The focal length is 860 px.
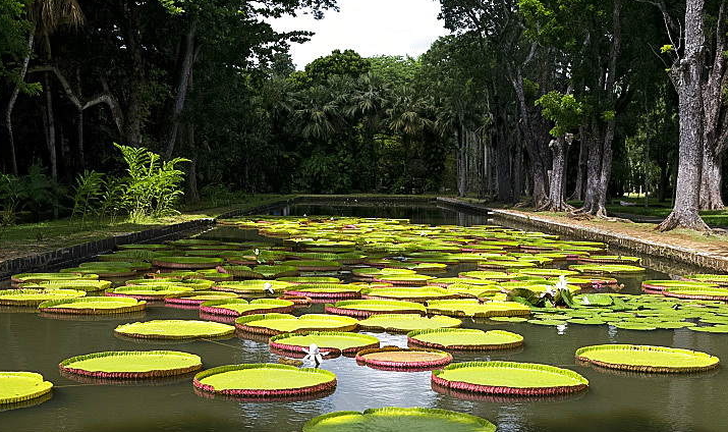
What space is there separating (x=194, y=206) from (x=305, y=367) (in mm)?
23050

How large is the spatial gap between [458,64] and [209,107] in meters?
9.82

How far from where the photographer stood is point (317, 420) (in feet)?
13.3

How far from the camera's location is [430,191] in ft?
185

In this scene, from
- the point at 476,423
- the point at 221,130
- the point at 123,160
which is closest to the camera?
the point at 476,423

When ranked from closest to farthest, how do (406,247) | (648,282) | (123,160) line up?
1. (648,282)
2. (406,247)
3. (123,160)

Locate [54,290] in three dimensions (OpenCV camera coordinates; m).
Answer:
(-3.05, 0.74, 8.50)

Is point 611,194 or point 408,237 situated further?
point 611,194

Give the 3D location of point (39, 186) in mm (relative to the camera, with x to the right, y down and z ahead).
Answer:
(-6680, -599, 17682)

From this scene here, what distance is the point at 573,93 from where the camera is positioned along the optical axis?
28.9 metres

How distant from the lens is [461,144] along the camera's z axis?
49927 millimetres

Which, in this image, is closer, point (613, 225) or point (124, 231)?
point (124, 231)

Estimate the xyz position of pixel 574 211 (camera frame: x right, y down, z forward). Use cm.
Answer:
(629, -14, 2566)

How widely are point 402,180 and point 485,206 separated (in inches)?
813

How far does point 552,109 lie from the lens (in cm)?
2322

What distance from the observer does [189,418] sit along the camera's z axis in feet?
14.3

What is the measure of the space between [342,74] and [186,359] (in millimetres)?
49821

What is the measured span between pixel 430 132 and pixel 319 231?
3728 cm

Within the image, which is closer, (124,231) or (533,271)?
(533,271)

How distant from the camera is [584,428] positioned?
13.9ft

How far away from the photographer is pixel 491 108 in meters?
34.6

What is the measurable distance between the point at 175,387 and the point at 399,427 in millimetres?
1621

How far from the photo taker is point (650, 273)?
38.1 ft
